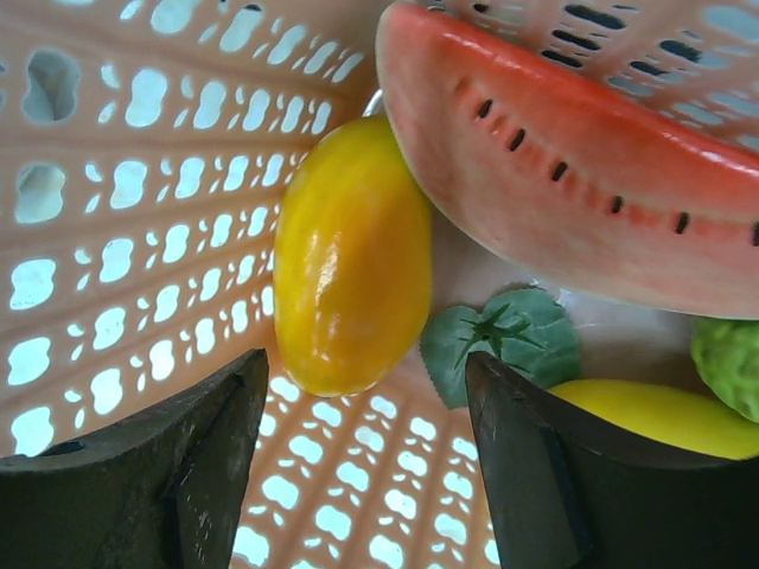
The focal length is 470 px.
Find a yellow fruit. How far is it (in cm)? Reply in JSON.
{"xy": [354, 231], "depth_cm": 16.7}
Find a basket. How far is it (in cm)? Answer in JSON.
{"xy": [161, 121], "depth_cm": 11.6}
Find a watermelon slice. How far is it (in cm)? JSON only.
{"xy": [586, 189], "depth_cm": 13.3}
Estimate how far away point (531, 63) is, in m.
0.117
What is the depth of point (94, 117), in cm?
9.8
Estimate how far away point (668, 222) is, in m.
0.128
